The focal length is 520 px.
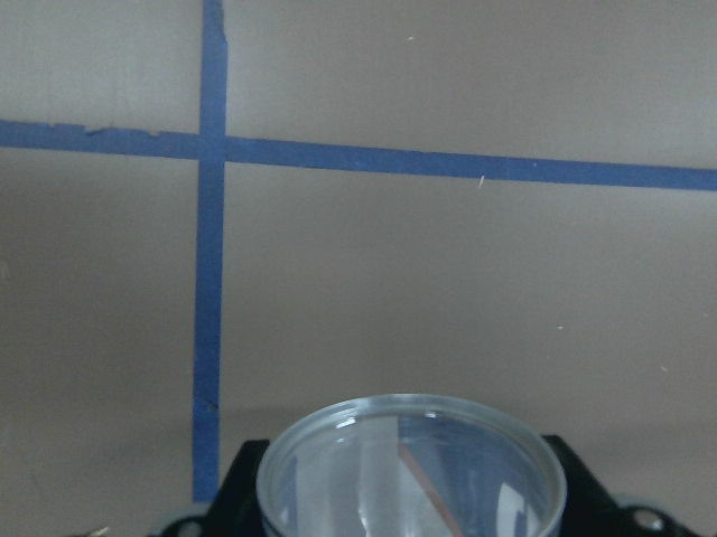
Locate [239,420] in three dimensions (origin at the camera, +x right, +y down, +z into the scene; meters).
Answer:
(-0.047, 0.059, 0.204)

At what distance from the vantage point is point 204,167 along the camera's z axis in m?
0.20

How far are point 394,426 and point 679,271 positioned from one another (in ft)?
0.52

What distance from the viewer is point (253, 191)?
0.20 meters

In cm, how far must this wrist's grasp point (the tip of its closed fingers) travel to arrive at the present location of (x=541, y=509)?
4.3

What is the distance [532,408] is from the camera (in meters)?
0.22

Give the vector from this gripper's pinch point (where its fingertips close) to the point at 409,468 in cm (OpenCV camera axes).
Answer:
(0.3, 0.3, 0.0)

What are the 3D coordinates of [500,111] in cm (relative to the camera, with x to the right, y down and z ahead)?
(5.9, -6.7, 21.7)

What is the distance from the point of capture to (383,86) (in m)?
0.21

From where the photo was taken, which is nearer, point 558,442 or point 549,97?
point 558,442

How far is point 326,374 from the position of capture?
0.21 metres

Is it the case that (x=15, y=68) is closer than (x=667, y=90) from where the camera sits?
Yes

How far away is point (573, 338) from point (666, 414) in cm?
5.8

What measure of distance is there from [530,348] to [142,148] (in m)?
0.18

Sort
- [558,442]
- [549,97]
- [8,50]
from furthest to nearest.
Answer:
[549,97] → [8,50] → [558,442]

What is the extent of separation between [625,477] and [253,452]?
0.18m

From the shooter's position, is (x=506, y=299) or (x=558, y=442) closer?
(x=558, y=442)

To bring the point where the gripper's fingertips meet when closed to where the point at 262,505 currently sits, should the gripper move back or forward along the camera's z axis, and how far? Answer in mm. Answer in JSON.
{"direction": "back", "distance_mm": 31}

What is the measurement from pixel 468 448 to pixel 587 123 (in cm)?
14.7

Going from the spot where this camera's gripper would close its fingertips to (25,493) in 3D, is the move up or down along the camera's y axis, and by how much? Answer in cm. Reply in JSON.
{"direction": "down", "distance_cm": 2.6}

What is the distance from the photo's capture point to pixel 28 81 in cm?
18.9

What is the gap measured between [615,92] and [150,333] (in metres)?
0.22

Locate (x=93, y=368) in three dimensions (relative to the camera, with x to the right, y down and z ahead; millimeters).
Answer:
(-100, 37, 195)

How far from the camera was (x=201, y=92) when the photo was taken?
0.20 metres

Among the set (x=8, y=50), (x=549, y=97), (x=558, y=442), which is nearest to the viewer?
(x=558, y=442)

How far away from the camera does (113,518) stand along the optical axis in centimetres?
19.8

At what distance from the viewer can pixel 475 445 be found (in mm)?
167
